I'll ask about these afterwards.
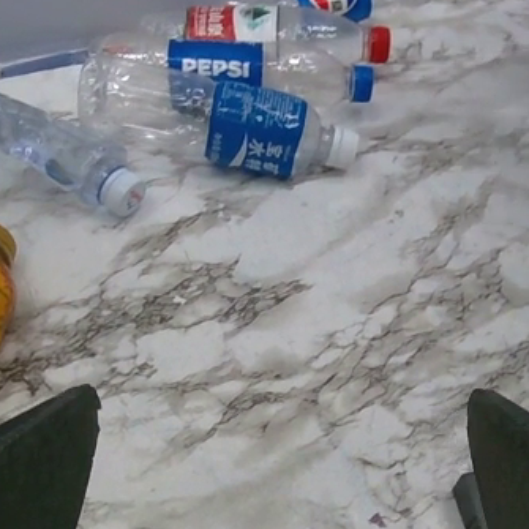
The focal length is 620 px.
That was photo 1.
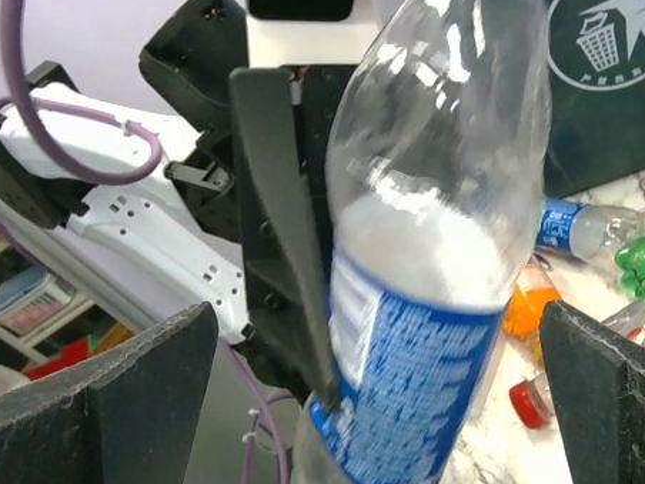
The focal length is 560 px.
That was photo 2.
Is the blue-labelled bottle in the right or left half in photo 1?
left
